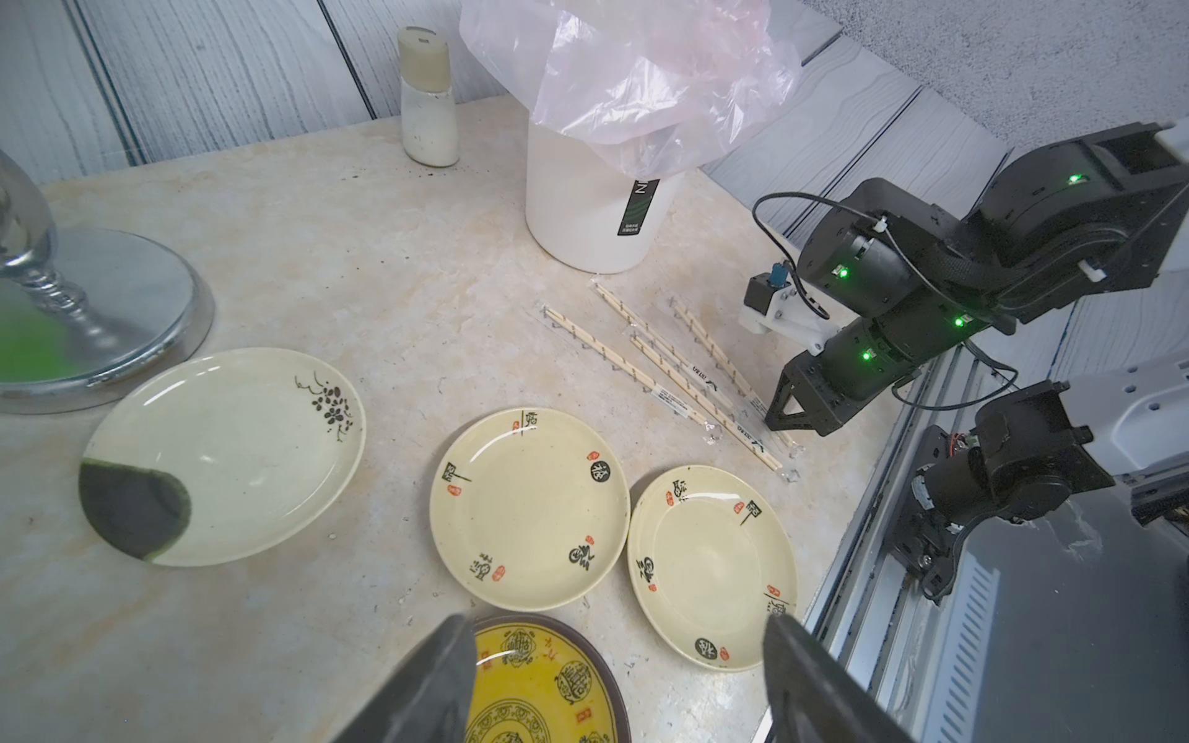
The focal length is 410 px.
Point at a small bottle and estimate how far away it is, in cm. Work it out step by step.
Position in the image: (428, 95)
Opposite edges: (401, 98), (453, 96)
Size in pixels = sqrt((453 - 401)^2 + (98 - 96)^2) = 52 px
Real size: about 5.4 cm
Depth = focal length * real size / size in pixels = 410 * 5.4 / 52 = 42.6 cm
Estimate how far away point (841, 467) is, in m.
0.442
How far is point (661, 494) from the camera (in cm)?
35.3
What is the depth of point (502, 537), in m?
0.309
